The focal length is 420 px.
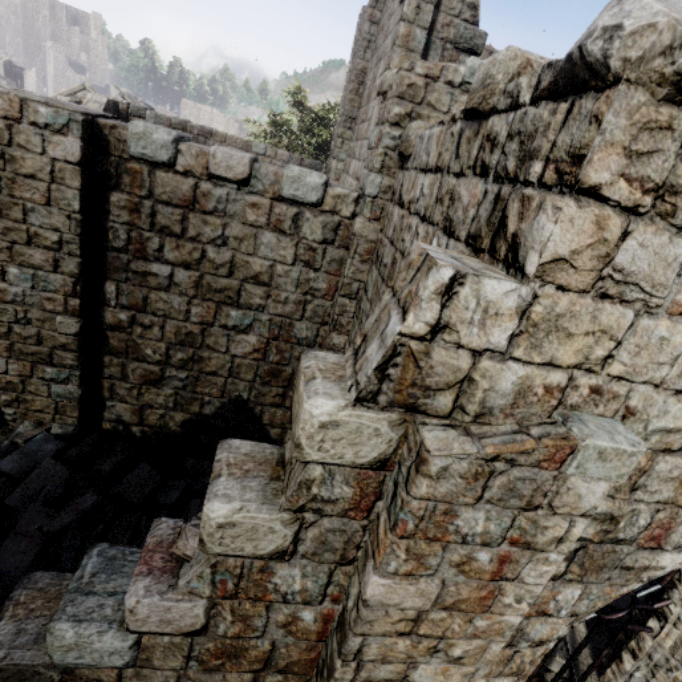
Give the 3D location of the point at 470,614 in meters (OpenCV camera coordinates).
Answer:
(0.95, 2.01, 3.02)

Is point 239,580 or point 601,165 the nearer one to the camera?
point 601,165

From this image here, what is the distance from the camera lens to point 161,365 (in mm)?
7795

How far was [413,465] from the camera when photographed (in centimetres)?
251

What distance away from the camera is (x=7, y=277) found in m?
6.64

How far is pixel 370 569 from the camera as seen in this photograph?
2817 millimetres

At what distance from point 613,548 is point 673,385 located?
1.57 metres

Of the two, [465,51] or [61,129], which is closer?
[61,129]

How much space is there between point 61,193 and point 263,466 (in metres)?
5.45

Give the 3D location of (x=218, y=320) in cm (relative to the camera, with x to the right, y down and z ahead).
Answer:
(-216, -35, 753)

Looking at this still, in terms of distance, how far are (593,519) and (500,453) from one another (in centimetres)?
152

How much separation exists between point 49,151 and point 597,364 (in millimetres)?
7091

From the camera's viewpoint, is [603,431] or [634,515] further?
[634,515]

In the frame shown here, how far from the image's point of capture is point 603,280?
7.76 feet

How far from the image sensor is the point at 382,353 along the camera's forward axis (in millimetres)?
2449

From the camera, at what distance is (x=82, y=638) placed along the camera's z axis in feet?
10.4

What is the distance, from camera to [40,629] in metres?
3.47

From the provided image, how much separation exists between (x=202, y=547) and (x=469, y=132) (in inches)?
156

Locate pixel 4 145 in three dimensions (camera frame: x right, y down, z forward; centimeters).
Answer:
(-456, -265, 593)

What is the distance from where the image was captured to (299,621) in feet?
11.1

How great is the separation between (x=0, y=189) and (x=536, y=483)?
25.0ft

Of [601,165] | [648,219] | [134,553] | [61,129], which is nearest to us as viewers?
[601,165]

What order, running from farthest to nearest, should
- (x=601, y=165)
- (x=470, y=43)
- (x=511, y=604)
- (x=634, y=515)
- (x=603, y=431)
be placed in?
(x=470, y=43) → (x=634, y=515) → (x=511, y=604) → (x=603, y=431) → (x=601, y=165)
